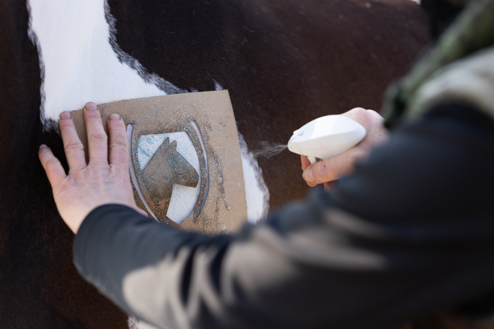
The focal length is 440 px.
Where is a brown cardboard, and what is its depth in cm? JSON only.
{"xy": [215, 145], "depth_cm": 65.0}
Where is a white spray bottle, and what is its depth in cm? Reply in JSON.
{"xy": [326, 137], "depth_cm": 56.0}
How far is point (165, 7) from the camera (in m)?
0.680
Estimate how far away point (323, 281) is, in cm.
31.6
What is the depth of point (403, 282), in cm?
30.9
